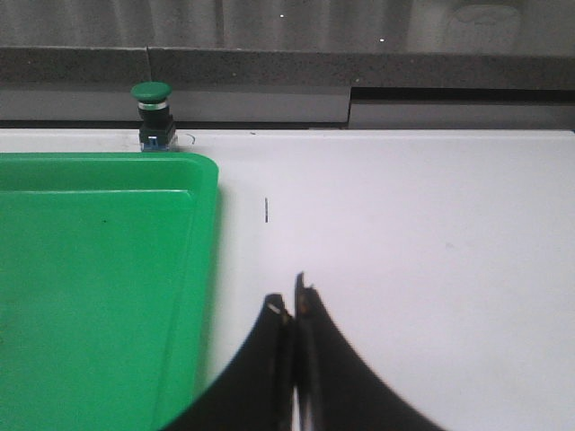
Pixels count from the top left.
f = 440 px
[request] Which of these is closer to the viewer: the spot at (154, 193) or the spot at (52, 369)?
[reply] spot at (52, 369)
[request] Under 70 cm from the camera, the green button near (151, 113)? (yes/no)
[reply] yes
[request] Is the spot at (76, 319) or is the spot at (233, 127) the farther one from the camera?
[reply] spot at (233, 127)
[request] Please report the distance between the lens and the spot at (197, 66). Answer in centimeters. Digits only.
[reply] 48.6
[request] What depth would a depth sensor at the camera report for the spot at (543, 138) in centimeters? Digits only.
[reply] 53.4
